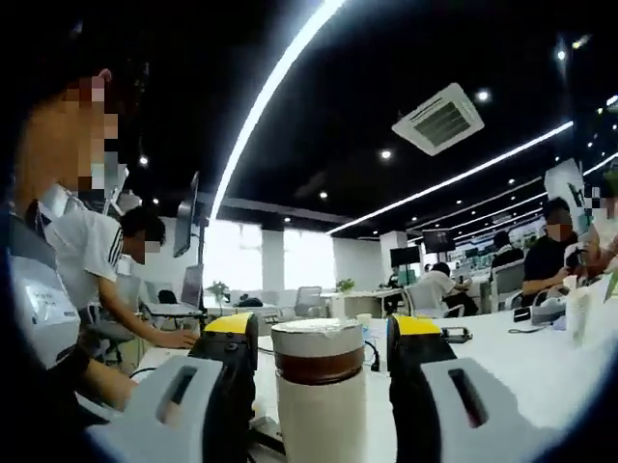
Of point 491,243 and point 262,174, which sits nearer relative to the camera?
point 262,174

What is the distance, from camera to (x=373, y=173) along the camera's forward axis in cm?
354.8

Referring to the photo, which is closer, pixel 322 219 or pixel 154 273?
pixel 154 273

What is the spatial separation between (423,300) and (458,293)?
1.542 feet

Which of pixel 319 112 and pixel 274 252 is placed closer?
pixel 319 112

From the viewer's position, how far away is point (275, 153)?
293.1 cm

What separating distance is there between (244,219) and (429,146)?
14.142 ft

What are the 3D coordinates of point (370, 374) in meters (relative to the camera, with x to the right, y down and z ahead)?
(0.134, 0.380, 0.412)

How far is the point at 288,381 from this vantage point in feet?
0.29

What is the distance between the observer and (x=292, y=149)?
113.11 inches

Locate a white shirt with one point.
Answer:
[82, 265]

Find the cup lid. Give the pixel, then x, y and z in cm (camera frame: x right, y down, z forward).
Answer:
(319, 340), at (0.1, 5.7, 9.2)

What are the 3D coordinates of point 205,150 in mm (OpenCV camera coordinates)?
(-1694, -1149, 2576)

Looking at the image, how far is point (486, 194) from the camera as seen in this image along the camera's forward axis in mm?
4269

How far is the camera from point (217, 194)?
3.26 meters

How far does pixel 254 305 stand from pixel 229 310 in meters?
0.35

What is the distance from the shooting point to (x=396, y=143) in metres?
2.77

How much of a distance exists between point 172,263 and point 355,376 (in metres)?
4.61

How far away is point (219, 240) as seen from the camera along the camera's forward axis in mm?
4418
